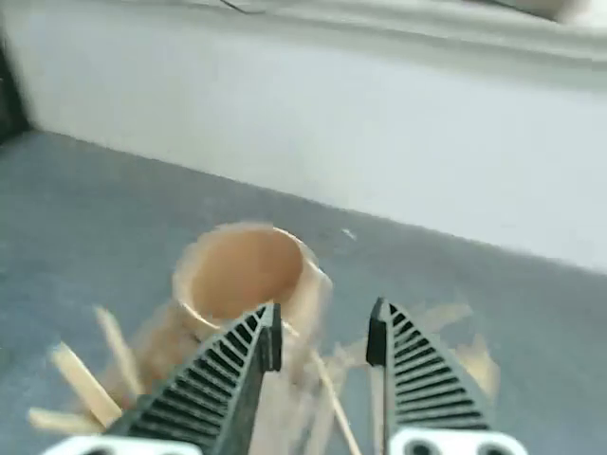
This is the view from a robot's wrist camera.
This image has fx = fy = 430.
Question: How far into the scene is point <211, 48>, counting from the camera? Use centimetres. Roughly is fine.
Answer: I'd estimate 51 cm.

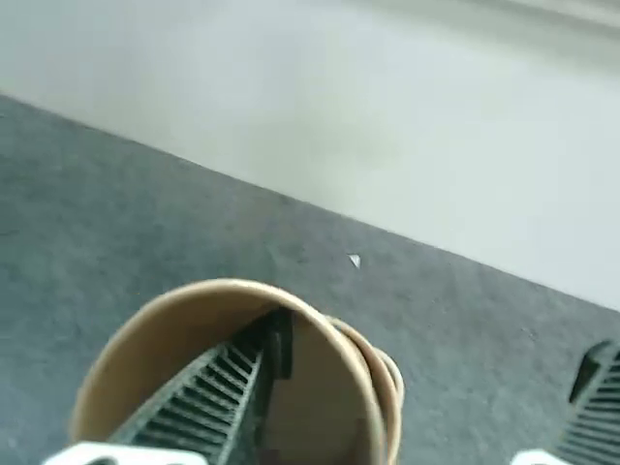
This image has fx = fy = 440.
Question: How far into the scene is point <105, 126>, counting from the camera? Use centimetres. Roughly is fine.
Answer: I'd estimate 49 cm.

